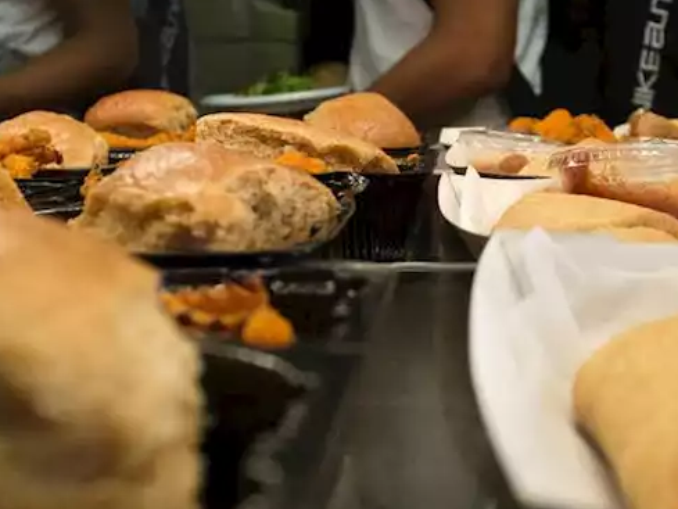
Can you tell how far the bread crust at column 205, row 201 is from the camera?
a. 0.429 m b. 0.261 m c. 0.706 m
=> a
